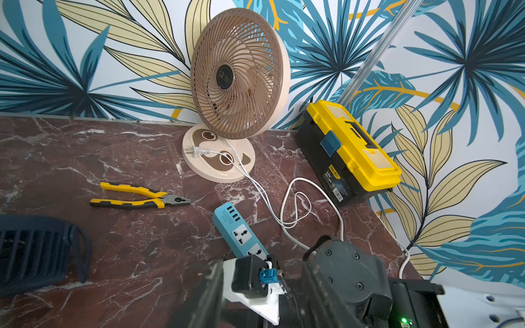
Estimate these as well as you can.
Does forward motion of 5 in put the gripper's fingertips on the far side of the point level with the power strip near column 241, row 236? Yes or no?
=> No.
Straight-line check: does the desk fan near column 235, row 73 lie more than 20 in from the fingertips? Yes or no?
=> No.
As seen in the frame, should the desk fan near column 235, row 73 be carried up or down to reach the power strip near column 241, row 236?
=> Down.
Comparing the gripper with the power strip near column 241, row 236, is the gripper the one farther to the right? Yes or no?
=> Yes.
